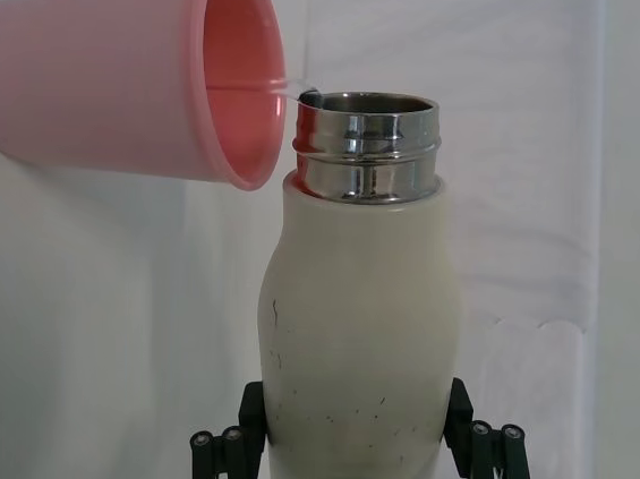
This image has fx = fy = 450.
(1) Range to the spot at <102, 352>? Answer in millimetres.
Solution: 196 mm
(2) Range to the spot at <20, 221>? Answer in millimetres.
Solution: 156 mm
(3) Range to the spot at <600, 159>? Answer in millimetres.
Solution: 408 mm
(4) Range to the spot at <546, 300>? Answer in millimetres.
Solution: 402 mm
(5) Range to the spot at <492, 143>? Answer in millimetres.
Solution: 427 mm
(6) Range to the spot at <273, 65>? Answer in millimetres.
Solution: 162 mm
